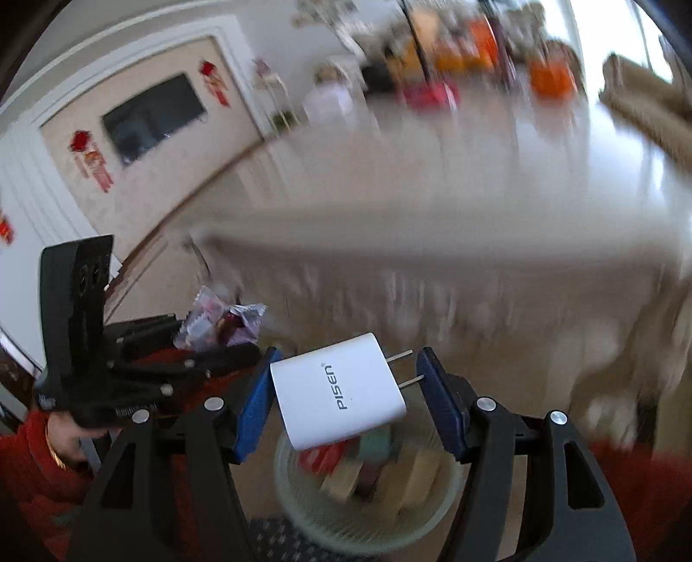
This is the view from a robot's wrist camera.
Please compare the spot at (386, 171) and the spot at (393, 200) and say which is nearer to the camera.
The spot at (393, 200)
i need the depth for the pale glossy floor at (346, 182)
22.5 cm
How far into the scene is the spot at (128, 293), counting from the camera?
163.1 cm
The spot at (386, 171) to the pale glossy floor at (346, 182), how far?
3.6 cm
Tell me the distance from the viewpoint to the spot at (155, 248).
202.6 cm
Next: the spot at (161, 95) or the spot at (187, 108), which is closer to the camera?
The spot at (161, 95)
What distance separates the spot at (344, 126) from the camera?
40.8 cm
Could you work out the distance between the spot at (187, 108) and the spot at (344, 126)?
313.2 cm
